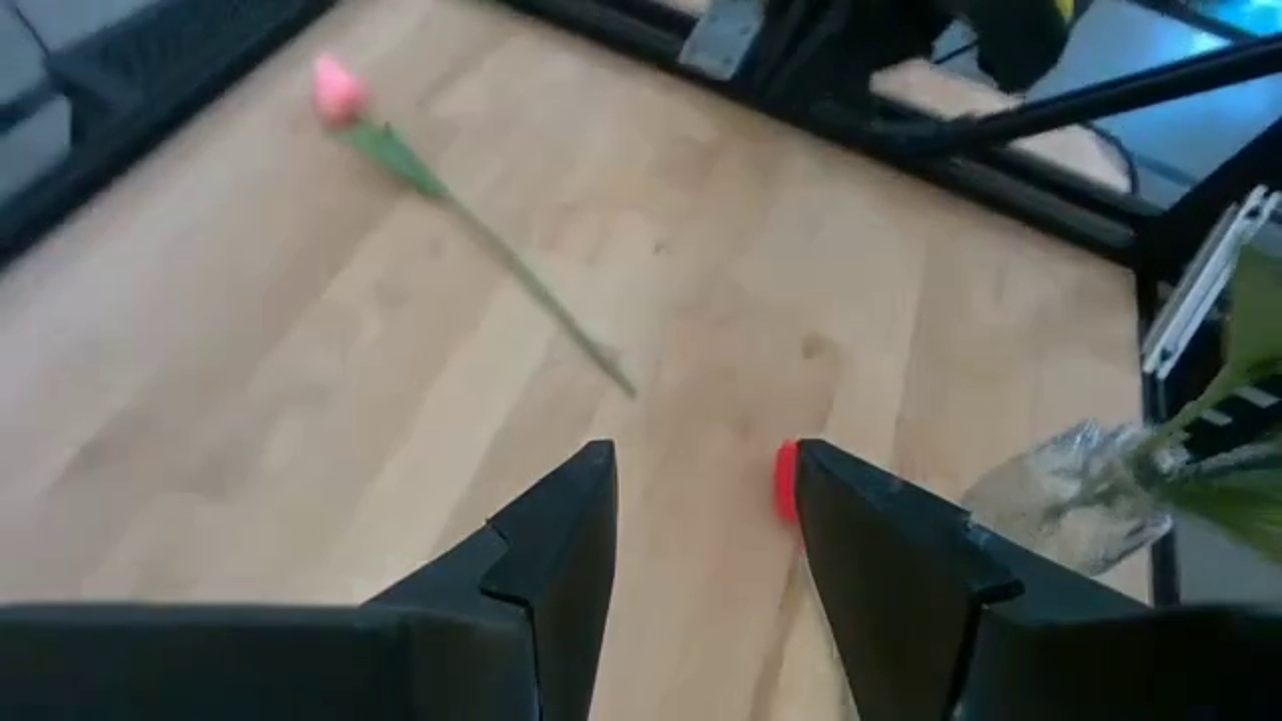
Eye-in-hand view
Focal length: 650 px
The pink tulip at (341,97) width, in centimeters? Something like 3.6 cm.
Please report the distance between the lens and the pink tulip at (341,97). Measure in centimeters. Close to 46.9 cm.
